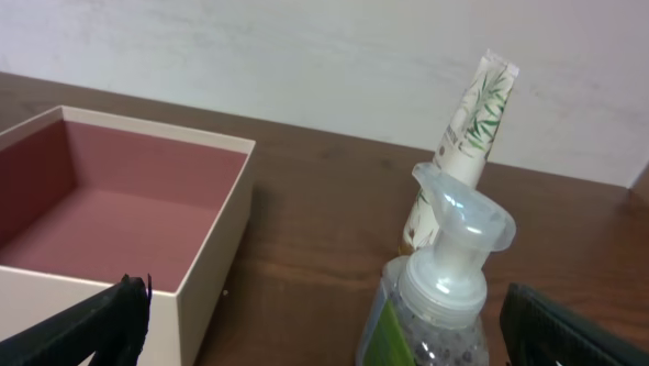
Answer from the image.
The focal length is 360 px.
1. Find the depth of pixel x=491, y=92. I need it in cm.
Somewhere near 24.6cm.
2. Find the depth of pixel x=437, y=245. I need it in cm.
Somewhere near 16.6cm.
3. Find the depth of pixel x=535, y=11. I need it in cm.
Somewhere near 50.6cm.
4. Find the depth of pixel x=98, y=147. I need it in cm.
Somewhere near 35.4cm.
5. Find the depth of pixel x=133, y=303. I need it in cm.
Somewhere near 8.8cm.
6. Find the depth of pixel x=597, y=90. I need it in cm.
Somewhere near 55.8cm.
